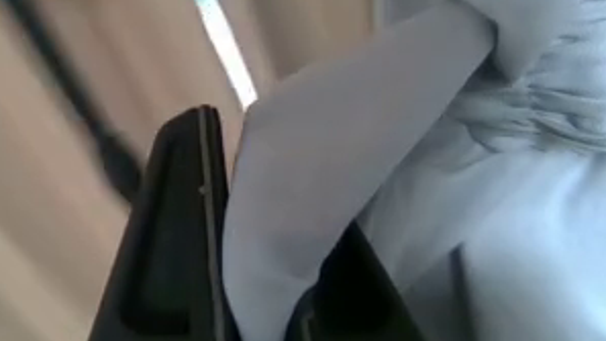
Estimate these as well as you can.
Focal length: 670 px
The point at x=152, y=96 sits 29.6 inches from the camera.
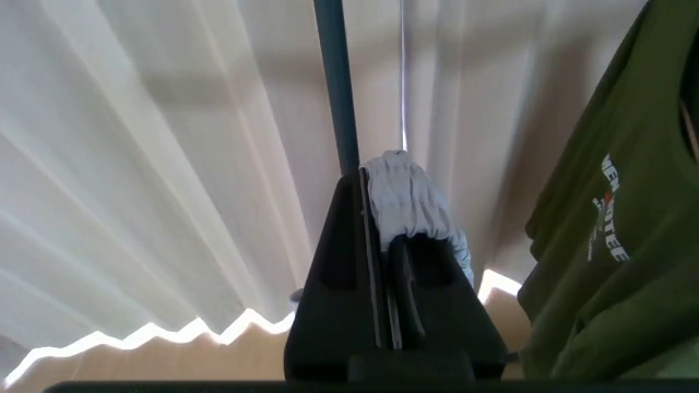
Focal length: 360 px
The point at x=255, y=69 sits 19.8 inches from the camera.
